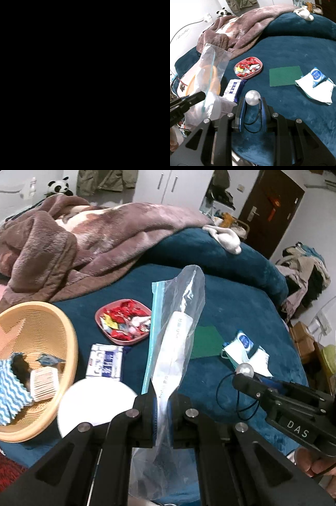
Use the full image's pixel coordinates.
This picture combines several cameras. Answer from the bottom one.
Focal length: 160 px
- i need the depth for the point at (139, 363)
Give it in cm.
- 33.5 cm
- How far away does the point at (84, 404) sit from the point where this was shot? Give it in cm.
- 13.5 cm
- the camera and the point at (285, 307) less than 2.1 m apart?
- Yes
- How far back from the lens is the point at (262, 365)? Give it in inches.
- 14.6 in
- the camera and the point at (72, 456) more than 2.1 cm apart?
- Yes
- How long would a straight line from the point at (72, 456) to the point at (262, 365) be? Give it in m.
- 0.443 m
